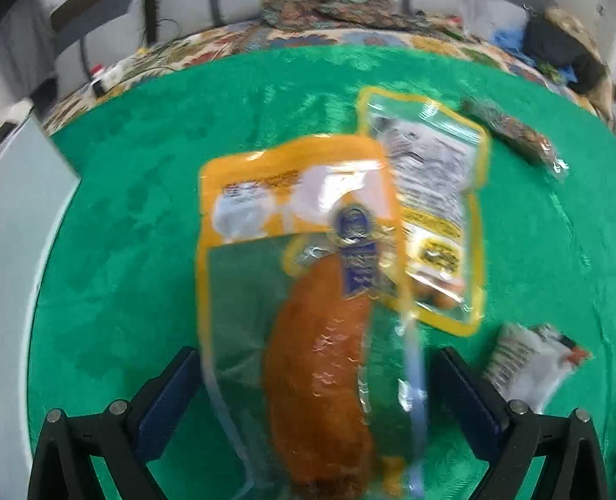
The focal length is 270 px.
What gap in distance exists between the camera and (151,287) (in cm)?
13.2

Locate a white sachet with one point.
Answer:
[527, 368]

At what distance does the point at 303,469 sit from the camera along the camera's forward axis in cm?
7.3

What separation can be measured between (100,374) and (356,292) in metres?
0.148

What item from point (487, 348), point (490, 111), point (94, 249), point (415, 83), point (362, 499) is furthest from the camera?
point (415, 83)

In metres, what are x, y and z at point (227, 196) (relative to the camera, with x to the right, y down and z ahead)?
(-0.037, -0.025, 0.119)

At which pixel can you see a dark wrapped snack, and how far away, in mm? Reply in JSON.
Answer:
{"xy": [519, 136], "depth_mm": 155}

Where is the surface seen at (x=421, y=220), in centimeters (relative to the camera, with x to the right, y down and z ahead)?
(5.0, -1.4, 11.3)

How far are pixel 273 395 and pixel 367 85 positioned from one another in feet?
0.852

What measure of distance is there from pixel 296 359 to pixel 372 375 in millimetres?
30

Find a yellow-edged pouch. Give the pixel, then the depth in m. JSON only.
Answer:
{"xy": [436, 197], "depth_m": 0.118}

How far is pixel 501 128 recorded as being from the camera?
6.48 inches

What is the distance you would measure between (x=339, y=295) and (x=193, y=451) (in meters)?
0.099

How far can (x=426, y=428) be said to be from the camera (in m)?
0.083

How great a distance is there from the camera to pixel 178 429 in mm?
95

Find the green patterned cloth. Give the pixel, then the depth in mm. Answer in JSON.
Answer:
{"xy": [128, 232], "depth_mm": 154}

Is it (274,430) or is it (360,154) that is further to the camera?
(360,154)

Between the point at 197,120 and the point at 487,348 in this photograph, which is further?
the point at 197,120

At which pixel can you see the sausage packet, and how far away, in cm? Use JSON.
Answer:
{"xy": [312, 320], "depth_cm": 9.2}

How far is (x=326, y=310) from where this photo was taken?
0.305 feet

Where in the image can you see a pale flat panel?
(9, 214)

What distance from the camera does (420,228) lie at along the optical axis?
0.111 metres

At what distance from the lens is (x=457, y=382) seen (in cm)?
7.9
